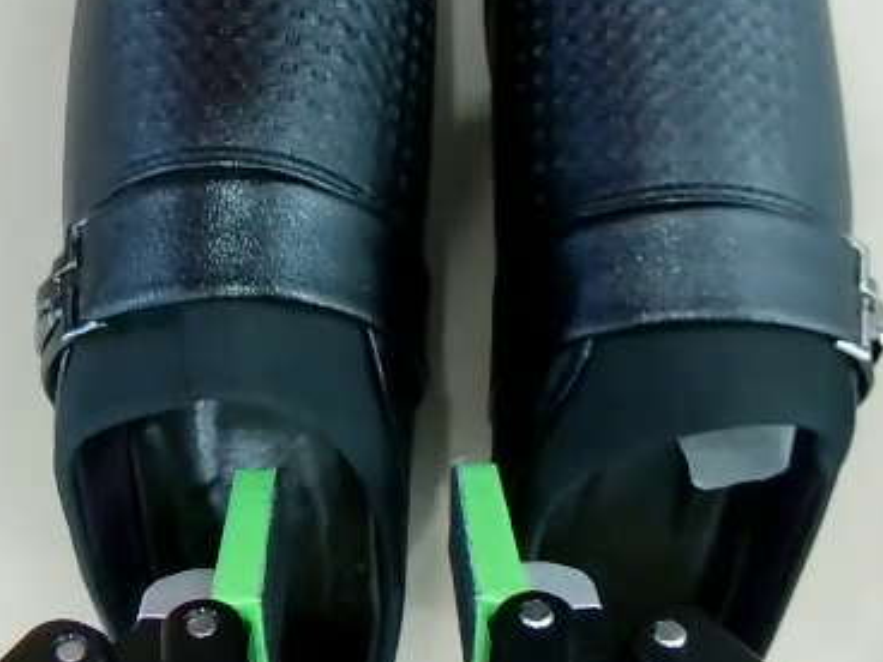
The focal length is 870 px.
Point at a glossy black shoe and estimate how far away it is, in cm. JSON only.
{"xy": [231, 303], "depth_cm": 14.0}
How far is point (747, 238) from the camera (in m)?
0.14
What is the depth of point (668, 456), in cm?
20.1
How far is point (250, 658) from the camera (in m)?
0.10
